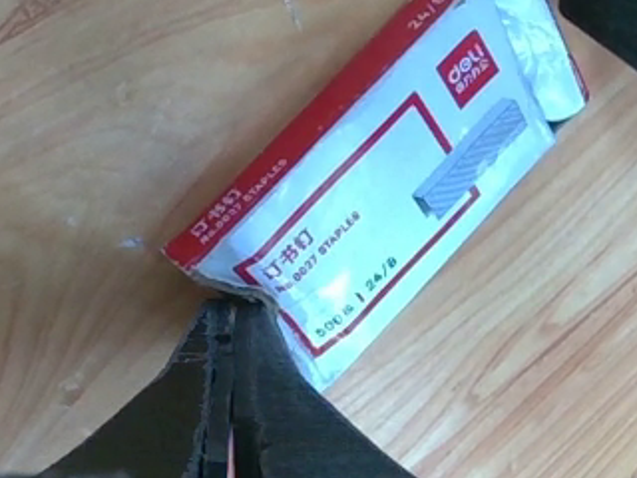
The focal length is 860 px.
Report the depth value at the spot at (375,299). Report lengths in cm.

15.3

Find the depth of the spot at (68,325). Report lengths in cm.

13.7

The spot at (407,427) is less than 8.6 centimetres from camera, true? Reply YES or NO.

NO

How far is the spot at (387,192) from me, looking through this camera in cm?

14.7

